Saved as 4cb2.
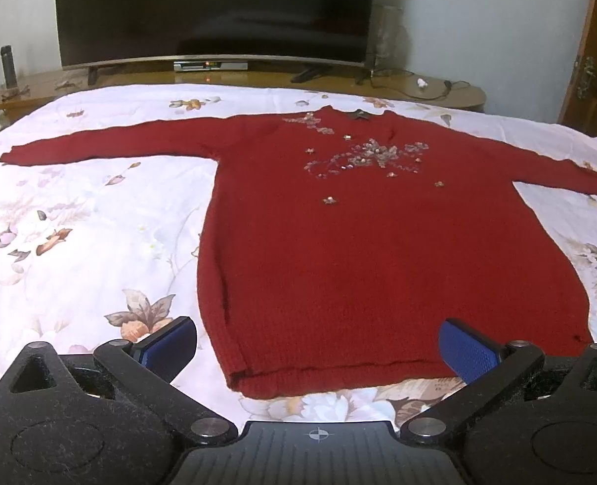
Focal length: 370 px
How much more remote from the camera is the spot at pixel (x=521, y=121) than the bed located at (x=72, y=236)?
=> About 405 millimeters.
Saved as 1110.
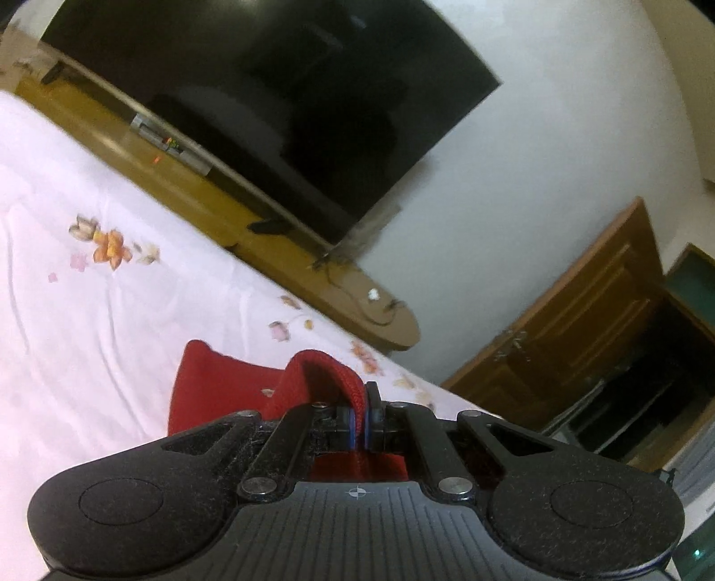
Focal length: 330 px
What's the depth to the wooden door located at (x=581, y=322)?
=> Depth: 1405 millimeters.
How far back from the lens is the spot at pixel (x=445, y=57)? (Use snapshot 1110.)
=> 626 millimeters or so.
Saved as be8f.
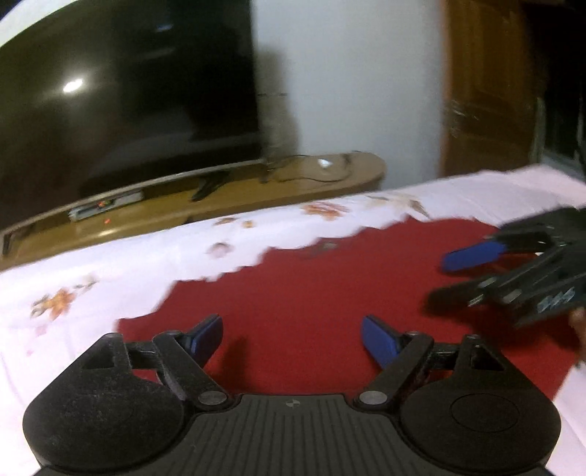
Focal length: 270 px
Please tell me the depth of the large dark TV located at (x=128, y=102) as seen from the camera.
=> Maybe 560 millimeters.
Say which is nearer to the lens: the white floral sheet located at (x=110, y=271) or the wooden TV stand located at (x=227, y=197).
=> The white floral sheet is closer to the camera.
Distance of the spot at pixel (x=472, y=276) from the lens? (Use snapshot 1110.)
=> That's 1312 millimeters.
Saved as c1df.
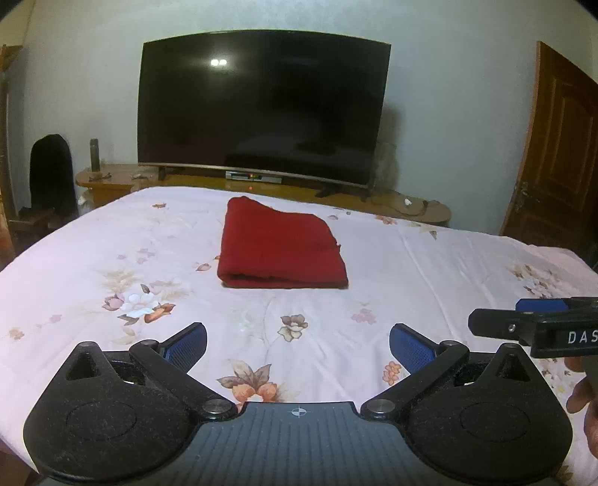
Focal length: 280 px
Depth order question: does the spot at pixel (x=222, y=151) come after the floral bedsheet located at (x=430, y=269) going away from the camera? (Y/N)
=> Y
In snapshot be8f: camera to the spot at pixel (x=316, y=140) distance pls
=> 1046 millimeters.
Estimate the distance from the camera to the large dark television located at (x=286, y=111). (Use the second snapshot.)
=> The large dark television located at (x=286, y=111) sits about 665 millimeters away.
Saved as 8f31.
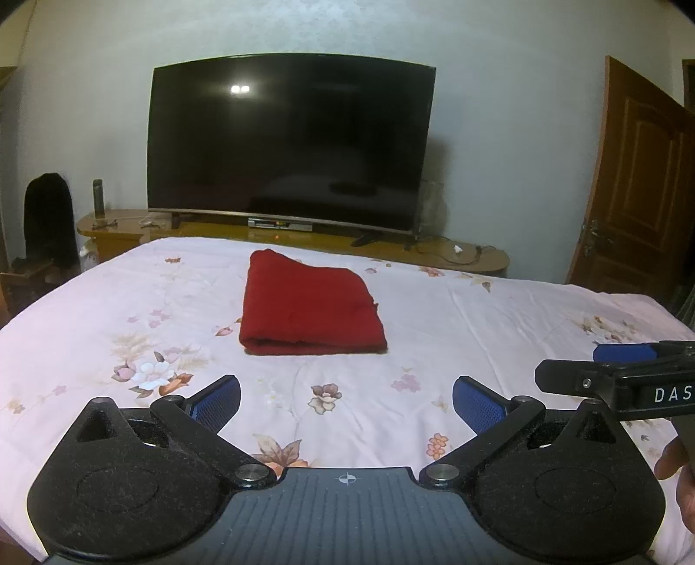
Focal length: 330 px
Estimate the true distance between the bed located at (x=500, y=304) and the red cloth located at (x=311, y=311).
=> My estimate is 425 millimeters.
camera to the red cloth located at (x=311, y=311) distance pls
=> Looks like 473 millimeters.
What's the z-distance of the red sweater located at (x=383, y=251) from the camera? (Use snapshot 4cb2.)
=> Estimated at 361 millimeters.
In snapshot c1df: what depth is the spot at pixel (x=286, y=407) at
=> Around 61 millimeters.
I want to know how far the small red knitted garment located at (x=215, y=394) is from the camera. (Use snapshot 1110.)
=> Estimated at 227 millimeters.
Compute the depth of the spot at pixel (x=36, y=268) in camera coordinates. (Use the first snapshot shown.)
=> The depth is 314 millimeters.
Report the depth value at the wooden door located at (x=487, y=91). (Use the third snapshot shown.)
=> It's 975 millimeters away.
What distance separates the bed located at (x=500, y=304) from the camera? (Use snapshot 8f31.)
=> It's about 656 millimeters away.
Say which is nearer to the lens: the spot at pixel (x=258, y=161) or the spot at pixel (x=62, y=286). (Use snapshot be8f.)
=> Should be the spot at pixel (x=62, y=286).
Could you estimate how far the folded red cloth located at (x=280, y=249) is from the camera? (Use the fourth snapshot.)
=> 464 millimeters from the camera.
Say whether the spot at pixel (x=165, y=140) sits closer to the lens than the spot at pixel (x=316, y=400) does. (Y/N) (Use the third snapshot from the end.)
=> N
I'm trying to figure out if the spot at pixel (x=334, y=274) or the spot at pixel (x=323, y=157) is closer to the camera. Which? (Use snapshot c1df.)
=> Going with the spot at pixel (x=334, y=274).
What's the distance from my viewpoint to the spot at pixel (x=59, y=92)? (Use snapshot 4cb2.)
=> About 1072 millimeters from the camera.
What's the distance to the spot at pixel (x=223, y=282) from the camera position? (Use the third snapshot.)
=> It's 248 millimeters away.
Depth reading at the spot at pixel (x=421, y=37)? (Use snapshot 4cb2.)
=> Around 1229 millimeters.
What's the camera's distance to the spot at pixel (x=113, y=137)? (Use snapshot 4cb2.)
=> The spot at pixel (x=113, y=137) sits about 538 millimeters away.
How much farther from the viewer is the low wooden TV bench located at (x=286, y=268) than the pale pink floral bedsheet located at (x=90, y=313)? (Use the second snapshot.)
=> Just about 555 millimeters.
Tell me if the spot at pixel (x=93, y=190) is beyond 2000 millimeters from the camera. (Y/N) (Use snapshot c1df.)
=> N
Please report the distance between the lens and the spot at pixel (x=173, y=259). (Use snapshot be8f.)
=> I'd estimate 294 millimeters.
